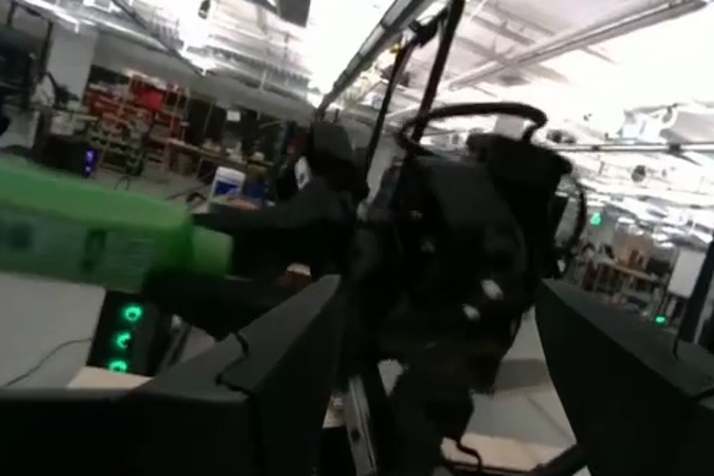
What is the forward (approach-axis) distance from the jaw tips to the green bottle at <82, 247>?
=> 5.7 cm.
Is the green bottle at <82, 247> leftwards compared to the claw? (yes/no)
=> Yes.
